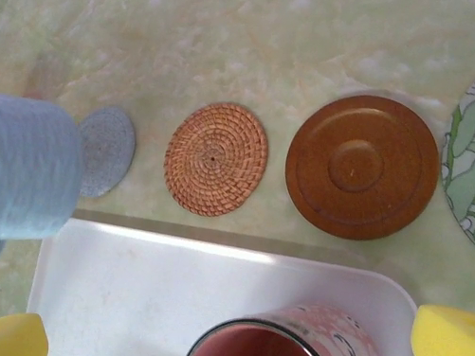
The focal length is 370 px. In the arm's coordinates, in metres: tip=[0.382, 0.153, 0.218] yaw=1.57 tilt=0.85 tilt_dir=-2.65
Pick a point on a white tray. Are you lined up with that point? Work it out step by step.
White tray: pixel (125, 297)
Spot straight below the gripper: (362, 303)
Error right in the image ~ -0.219 m
Error up in the image ~ 0.007 m
Image right, in the arm's axes = (cos(yaw), sin(yaw)) = (cos(1.57), sin(1.57)) = (0.001, 1.000)
Image up, in the arm's axes = (-sin(yaw), cos(yaw)) = (-1.000, 0.001)
Move = error right * image right + error up * image up = -0.219 * (0.001, 1.000) + 0.007 * (-1.000, 0.001) = (-0.007, -0.219) m
Goal = tip + move = (0.382, 0.153) + (-0.007, -0.219) = (0.375, -0.066) m
Distance to move = sqrt((-0.007)**2 + (-0.219)**2) = 0.219 m
Lined up (within 0.02 m)? 0.219 >= 0.02, so no
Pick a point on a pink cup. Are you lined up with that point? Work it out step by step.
Pink cup: pixel (327, 347)
Spot straight below the gripper: (362, 303)
Error right in the image ~ -0.002 m
Error up in the image ~ -0.017 m
Image right, in the arm's axes = (cos(yaw), sin(yaw)) = (cos(1.57), sin(1.57)) = (0.001, 1.000)
Image up, in the arm's axes = (-sin(yaw), cos(yaw)) = (-1.000, 0.001)
Move = error right * image right + error up * image up = -0.002 * (0.001, 1.000) + (-0.017) * (-1.000, 0.001) = (0.017, -0.002) m
Goal = tip + move = (0.382, 0.153) + (0.017, -0.002) = (0.399, 0.151) m
Distance to move = sqrt(0.017**2 + (-0.002)**2) = 0.017 m
Lined up (within 0.02 m)? 0.017 < 0.02, so yes
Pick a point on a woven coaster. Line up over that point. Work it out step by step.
Woven coaster: pixel (215, 160)
Spot straight below the gripper: (362, 303)
Error right in the image ~ -0.112 m
Error up in the image ~ 0.127 m
Image right, in the arm's axes = (cos(yaw), sin(yaw)) = (cos(1.57), sin(1.57)) = (0.001, 1.000)
Image up, in the arm's axes = (-sin(yaw), cos(yaw)) = (-1.000, 0.001)
Move = error right * image right + error up * image up = -0.112 * (0.001, 1.000) + 0.127 * (-1.000, 0.001) = (-0.127, -0.112) m
Goal = tip + move = (0.382, 0.153) + (-0.127, -0.112) = (0.255, 0.041) m
Distance to move = sqrt((-0.127)**2 + (-0.112)**2) = 0.169 m
Lined up to begin with (within 0.02 m)? 0.169 >= 0.02, so no
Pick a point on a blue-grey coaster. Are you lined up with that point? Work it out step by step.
Blue-grey coaster: pixel (106, 132)
Spot straight below the gripper: (362, 303)
Error right in the image ~ -0.249 m
Error up in the image ~ 0.186 m
Image right, in the arm's axes = (cos(yaw), sin(yaw)) = (cos(1.57), sin(1.57)) = (0.001, 1.000)
Image up, in the arm's axes = (-sin(yaw), cos(yaw)) = (-1.000, 0.001)
Move = error right * image right + error up * image up = -0.249 * (0.001, 1.000) + 0.186 * (-1.000, 0.001) = (-0.186, -0.249) m
Goal = tip + move = (0.382, 0.153) + (-0.186, -0.249) = (0.196, -0.096) m
Distance to move = sqrt((-0.186)**2 + (-0.249)**2) = 0.311 m
Lined up (within 0.02 m)? 0.311 >= 0.02, so no
